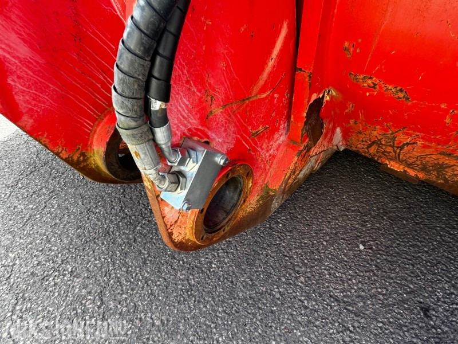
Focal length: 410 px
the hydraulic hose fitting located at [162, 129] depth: 637 mm
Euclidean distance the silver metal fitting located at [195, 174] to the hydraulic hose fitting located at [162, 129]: 112 mm
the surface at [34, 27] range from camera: 749 mm
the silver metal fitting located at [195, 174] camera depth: 711 mm
